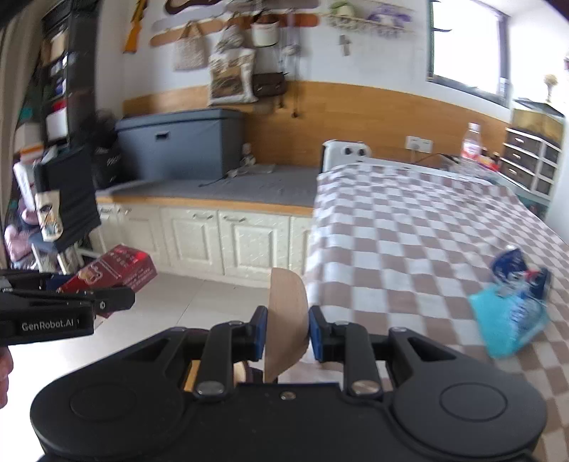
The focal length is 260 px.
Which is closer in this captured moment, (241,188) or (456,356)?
(456,356)

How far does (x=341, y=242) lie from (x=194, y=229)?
3.516 feet

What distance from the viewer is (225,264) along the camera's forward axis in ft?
4.51

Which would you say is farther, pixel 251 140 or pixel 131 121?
pixel 251 140

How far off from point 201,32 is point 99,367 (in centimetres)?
192.2

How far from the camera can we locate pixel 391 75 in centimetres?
124.1

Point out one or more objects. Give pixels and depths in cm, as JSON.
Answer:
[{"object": "blue wrapper", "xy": [505, 323], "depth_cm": 20.0}, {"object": "flattened brown paper cup", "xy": [286, 320], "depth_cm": 12.4}, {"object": "checkered table", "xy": [408, 249], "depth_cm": 37.1}, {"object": "crushed blue can", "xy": [515, 266], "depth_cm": 27.7}, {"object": "black stand", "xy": [68, 199], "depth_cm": 93.9}]

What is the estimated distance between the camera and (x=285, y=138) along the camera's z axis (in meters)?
1.53

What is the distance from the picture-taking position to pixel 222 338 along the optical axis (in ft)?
0.27

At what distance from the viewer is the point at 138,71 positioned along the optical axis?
1.39m

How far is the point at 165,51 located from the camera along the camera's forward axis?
1.30m

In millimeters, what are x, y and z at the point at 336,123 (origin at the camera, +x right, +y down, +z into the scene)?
(270, -736, 1444)

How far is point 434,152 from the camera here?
1.41 meters

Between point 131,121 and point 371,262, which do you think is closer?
point 371,262

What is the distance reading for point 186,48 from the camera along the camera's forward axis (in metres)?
1.25

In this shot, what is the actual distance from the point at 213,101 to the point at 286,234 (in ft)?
3.14

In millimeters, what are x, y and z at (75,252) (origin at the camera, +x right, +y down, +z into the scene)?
(-1504, 42, 1394)

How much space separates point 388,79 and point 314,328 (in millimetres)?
1637
